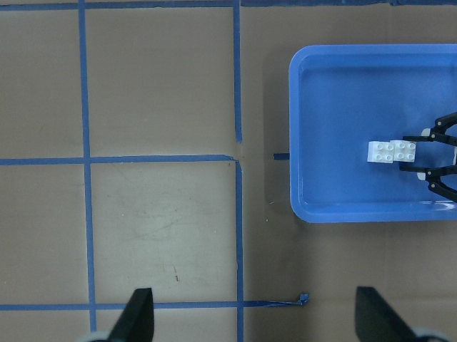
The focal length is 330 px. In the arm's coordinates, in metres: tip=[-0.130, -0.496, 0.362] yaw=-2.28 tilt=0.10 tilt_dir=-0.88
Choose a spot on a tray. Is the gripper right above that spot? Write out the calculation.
Tray: pixel (355, 94)
Where the gripper would land: (236, 205)
Error right in the image: about 0.190 m
Error up in the image: about 0.171 m
Image right, in the arm's axes = (cos(yaw), sin(yaw)) = (cos(-2.28), sin(-2.28)) = (-0.651, -0.759)
Image up, in the arm's axes = (-sin(yaw), cos(yaw)) = (0.759, -0.651)
Move = error right * image right + error up * image up = 0.190 * (-0.651, -0.759) + 0.171 * (0.759, -0.651) = (0.006, -0.256) m
Goal = tip + move = (-0.130, -0.496) + (0.006, -0.256) = (-0.124, -0.752) m
Length of the move = sqrt(0.006^2 + (-0.256)^2) = 0.256 m
Lined up (within 0.02 m)? 0.256 >= 0.02, so no
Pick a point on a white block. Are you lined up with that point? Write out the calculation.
White block: pixel (380, 149)
Where the gripper would land: (236, 205)
Error right in the image: about 0.220 m
Error up in the image: about 0.082 m
Image right, in the arm's axes = (cos(yaw), sin(yaw)) = (cos(-2.28), sin(-2.28)) = (-0.651, -0.759)
Image up, in the arm's axes = (-sin(yaw), cos(yaw)) = (0.759, -0.651)
Move = error right * image right + error up * image up = 0.220 * (-0.651, -0.759) + 0.082 * (0.759, -0.651) = (-0.081, -0.220) m
Goal = tip + move = (-0.130, -0.496) + (-0.081, -0.220) = (-0.211, -0.716) m
Length of the move = sqrt((-0.081)^2 + (-0.220)^2) = 0.234 m
Lined up (within 0.02 m)? 0.234 >= 0.02, so no
